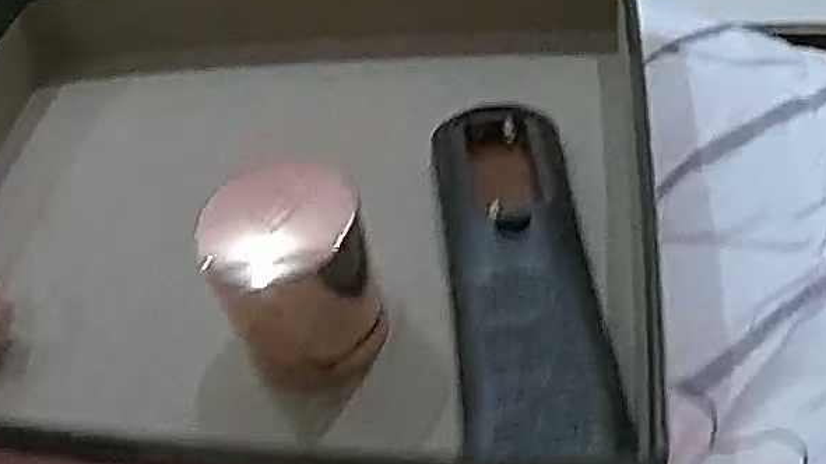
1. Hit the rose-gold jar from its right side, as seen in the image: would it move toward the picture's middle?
no
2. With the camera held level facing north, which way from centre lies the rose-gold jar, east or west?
west
